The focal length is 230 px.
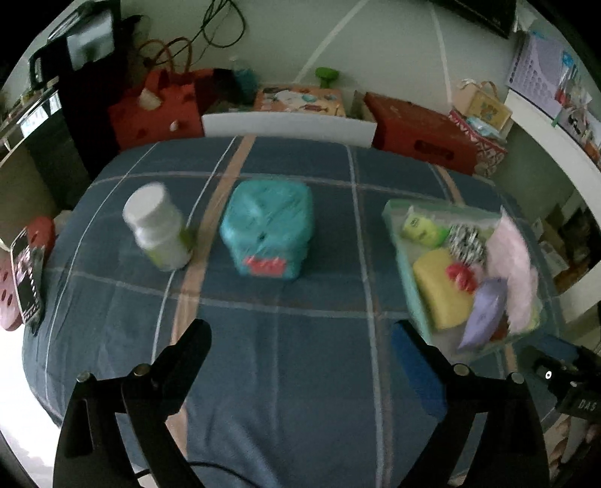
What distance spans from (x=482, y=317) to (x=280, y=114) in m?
0.516

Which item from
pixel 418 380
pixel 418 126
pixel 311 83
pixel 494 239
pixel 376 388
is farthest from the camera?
pixel 311 83

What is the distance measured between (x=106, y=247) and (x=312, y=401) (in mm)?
348

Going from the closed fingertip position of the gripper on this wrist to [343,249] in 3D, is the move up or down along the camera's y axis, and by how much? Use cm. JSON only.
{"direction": "up", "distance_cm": 4.6}

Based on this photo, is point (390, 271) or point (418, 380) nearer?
point (418, 380)

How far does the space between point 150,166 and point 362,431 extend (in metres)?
0.536

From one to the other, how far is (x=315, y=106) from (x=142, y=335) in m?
0.598

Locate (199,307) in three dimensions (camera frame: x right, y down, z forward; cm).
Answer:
(-11.1, 5.4, 23.6)

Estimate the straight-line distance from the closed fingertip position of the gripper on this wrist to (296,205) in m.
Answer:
0.116

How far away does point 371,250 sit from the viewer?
292mm

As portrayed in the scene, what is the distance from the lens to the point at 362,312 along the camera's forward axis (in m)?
0.246

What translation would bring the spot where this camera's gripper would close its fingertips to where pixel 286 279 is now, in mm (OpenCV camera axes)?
(-14, -11, 132)

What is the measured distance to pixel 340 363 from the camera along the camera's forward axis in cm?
21.4

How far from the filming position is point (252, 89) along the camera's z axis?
1.906 ft

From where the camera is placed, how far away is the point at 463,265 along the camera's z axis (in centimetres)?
22.3

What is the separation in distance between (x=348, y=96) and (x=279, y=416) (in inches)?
33.58

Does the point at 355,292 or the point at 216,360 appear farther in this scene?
the point at 355,292

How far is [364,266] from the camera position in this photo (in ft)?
0.911

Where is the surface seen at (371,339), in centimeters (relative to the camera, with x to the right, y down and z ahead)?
(7.7, 8.7, 22.9)

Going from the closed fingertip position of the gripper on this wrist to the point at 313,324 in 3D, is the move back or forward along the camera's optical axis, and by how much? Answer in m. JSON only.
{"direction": "forward", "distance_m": 0.106}

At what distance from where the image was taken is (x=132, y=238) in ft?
0.899

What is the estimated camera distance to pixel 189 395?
18.3cm

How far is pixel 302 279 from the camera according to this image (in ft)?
0.866

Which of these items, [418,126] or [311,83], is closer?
[418,126]

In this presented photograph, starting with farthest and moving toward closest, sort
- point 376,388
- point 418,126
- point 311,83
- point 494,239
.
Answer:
point 311,83, point 418,126, point 494,239, point 376,388

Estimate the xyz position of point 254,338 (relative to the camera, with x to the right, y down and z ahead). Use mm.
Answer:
(-46, 81, 223)

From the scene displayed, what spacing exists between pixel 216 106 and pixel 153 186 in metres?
0.425
